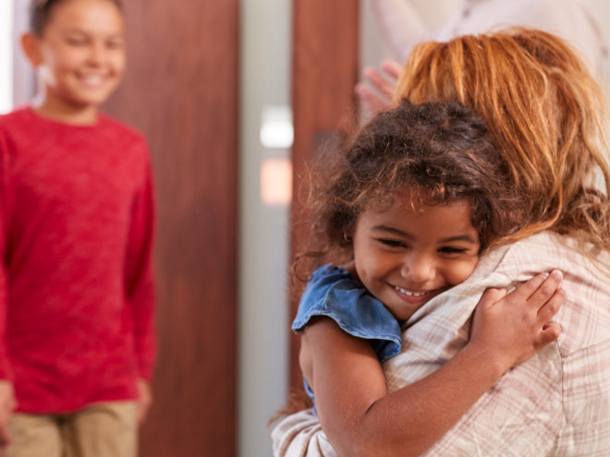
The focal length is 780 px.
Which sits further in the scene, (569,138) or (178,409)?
(178,409)

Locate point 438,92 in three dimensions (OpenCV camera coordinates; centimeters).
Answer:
(17, -17, 97)

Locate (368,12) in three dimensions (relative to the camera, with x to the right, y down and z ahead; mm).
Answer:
(202, -694, 2505)

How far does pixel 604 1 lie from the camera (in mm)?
1969

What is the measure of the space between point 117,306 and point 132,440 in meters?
0.31

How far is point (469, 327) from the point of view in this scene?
0.81 meters

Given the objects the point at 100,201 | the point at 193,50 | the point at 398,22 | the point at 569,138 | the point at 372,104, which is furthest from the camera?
the point at 193,50

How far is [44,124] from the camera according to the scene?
1.70 metres

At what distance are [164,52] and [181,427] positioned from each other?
4.16 ft

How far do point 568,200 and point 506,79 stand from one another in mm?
162

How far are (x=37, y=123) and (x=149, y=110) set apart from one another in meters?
0.87

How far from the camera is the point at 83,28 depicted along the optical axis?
175 centimetres

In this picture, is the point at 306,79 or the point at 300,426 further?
the point at 306,79

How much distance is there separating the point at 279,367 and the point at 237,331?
0.65 ft

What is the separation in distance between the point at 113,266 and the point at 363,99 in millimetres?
715

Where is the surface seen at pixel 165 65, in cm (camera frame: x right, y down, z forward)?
(-46, -54, 256)

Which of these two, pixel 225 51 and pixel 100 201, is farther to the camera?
pixel 225 51

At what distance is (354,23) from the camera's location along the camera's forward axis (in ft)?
8.26

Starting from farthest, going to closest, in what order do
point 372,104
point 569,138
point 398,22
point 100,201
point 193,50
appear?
point 193,50 > point 398,22 > point 100,201 > point 372,104 > point 569,138

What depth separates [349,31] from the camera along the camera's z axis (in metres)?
2.51

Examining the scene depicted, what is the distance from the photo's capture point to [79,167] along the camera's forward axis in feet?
5.57

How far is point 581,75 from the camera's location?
99 centimetres

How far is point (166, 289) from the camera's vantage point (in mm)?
2591
